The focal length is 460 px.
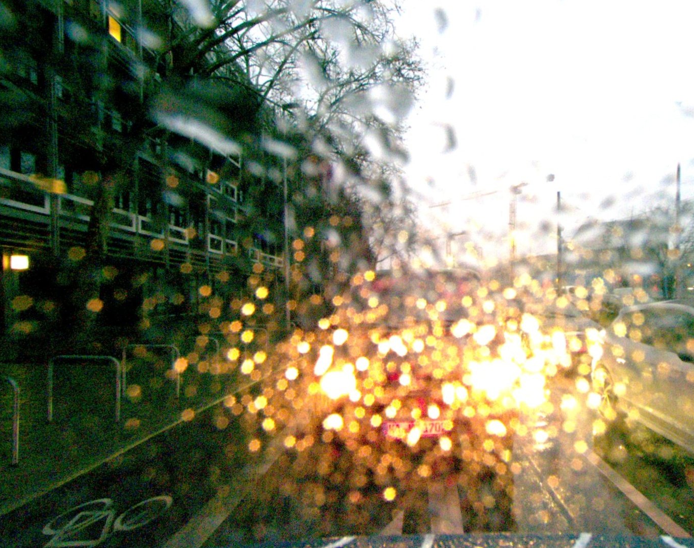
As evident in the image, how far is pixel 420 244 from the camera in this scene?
6114 cm

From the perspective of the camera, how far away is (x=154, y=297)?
27.0m

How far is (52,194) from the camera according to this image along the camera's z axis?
60.4 feet

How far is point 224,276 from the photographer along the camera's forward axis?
33.2m

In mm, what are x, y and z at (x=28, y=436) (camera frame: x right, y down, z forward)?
(-3842, 2056, 6500)

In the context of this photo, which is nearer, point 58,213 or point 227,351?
point 227,351

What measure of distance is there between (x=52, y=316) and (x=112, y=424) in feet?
73.2

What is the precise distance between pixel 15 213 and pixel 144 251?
8.96m

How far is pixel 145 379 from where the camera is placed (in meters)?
10.5

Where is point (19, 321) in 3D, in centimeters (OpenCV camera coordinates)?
(-1125, 181, 1881)

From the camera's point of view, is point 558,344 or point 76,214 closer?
point 558,344

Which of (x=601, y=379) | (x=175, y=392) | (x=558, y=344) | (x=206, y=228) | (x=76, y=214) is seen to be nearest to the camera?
(x=601, y=379)

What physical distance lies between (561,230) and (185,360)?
31266 mm

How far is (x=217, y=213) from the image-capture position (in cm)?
3217

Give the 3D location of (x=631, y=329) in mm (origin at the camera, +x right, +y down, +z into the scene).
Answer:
(3179, 607, 4618)

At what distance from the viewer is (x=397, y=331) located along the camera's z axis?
547 centimetres

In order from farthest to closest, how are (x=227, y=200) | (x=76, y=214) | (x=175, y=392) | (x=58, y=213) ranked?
(x=227, y=200), (x=76, y=214), (x=58, y=213), (x=175, y=392)

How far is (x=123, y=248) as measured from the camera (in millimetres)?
24292

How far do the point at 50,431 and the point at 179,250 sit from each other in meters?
21.3

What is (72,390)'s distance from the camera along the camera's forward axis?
936 centimetres

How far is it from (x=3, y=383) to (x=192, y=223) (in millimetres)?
22646

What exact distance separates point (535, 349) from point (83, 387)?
8998mm

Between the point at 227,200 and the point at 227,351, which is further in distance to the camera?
the point at 227,200
